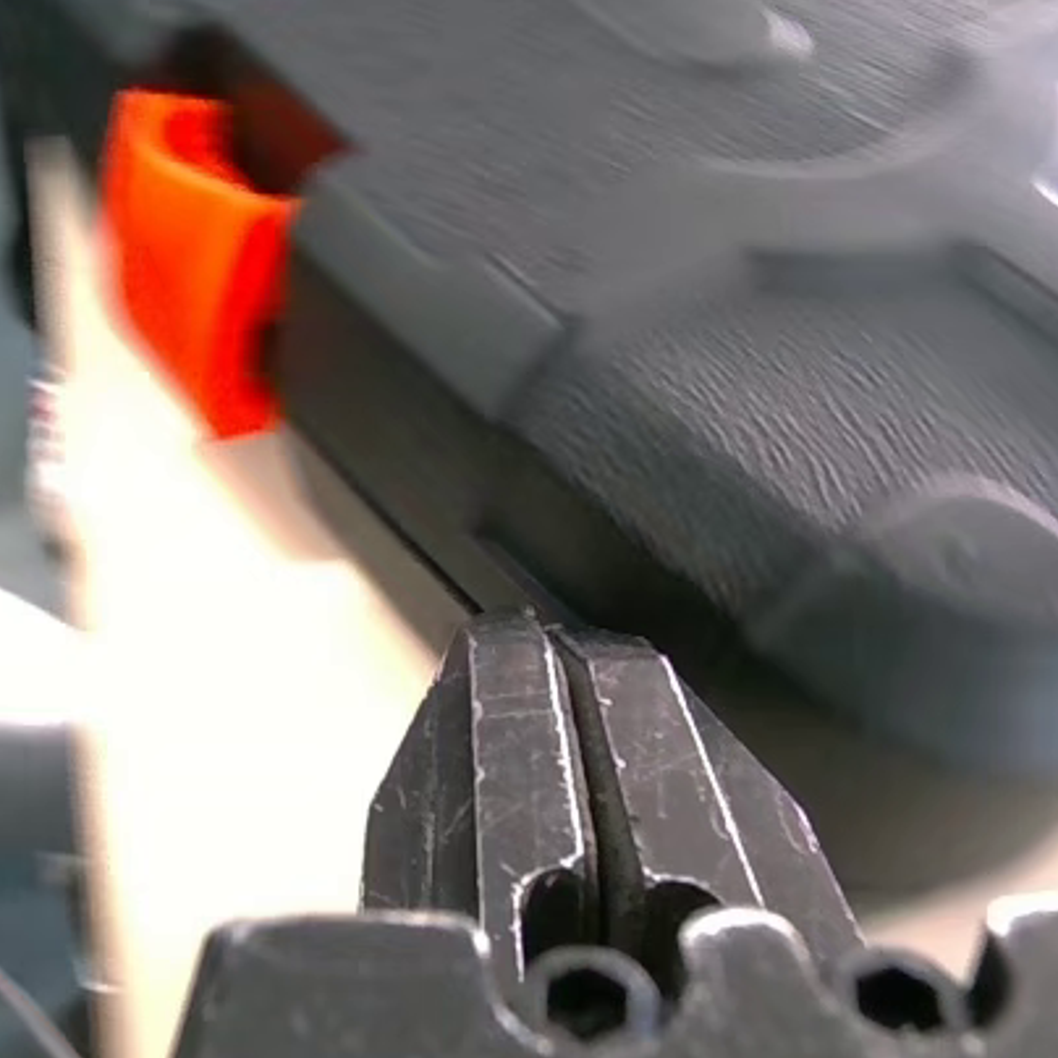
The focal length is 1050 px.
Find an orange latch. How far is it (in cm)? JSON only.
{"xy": [197, 237], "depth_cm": 14.2}
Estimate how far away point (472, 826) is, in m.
0.07
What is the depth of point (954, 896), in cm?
11.4
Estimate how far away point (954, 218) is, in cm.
13.3
